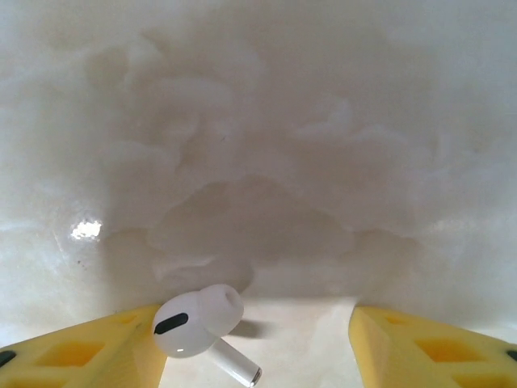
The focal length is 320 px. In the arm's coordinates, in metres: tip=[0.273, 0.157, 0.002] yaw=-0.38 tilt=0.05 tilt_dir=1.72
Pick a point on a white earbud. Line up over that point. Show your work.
White earbud: pixel (199, 322)
Going straight down, the gripper lands at: (260, 317)
Gap right in the picture: about -0.016 m
Gap up in the picture: about 0.010 m
Picture right, in the arm's axes = (cos(yaw), sin(yaw)) = (cos(-0.38), sin(-0.38)) = (0.929, -0.371)
Picture up, in the arm's axes = (-sin(yaw), cos(yaw)) = (0.371, 0.929)
Move = gap right * picture right + gap up * picture up = -0.016 * (0.929, -0.371) + 0.010 * (0.371, 0.929) = (-0.011, 0.015) m
Goal = tip + move = (0.273, 0.157) + (-0.011, 0.015) = (0.262, 0.172) m
Length of the move = sqrt((-0.011)^2 + 0.015^2) = 0.019 m
Lined up already (within 0.02 m)? 0.019 < 0.02, so yes
